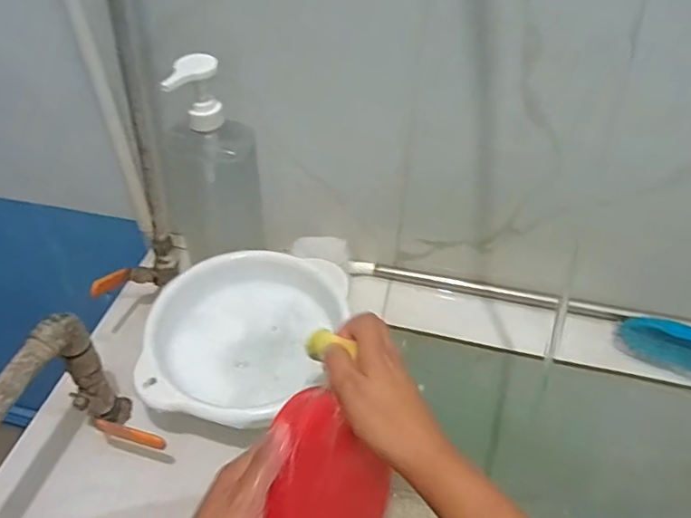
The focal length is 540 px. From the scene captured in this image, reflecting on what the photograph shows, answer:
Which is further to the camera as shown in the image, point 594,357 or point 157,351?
point 594,357

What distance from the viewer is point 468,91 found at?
521 mm

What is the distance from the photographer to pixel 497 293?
2.171 feet

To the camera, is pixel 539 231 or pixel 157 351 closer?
pixel 157 351

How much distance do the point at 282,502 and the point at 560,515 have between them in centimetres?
67.8

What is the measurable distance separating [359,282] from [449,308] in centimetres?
11.4

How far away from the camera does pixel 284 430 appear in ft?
1.153

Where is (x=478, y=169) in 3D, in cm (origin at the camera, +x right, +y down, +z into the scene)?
(13.6, -9.2, 56.4)

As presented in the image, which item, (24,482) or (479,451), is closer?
(24,482)

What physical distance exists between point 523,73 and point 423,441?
0.333 meters

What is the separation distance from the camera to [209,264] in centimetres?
57.6

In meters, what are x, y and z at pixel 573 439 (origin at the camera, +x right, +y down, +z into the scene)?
(0.322, 0.255, 0.783)

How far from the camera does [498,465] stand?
0.769 meters

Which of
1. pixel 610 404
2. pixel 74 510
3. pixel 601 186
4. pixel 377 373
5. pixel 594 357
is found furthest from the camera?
pixel 610 404

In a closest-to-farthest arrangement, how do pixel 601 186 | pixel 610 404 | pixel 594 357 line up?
pixel 601 186 < pixel 594 357 < pixel 610 404

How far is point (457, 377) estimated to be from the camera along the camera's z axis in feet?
2.254

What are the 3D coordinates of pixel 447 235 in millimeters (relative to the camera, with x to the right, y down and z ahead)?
(116, -26, 624)

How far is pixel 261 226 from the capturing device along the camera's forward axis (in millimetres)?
645

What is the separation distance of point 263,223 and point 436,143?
0.726ft

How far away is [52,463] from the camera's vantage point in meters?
0.509

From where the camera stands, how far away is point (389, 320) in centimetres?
63.8

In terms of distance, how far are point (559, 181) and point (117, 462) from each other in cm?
51.7

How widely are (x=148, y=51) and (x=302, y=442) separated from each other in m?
0.422
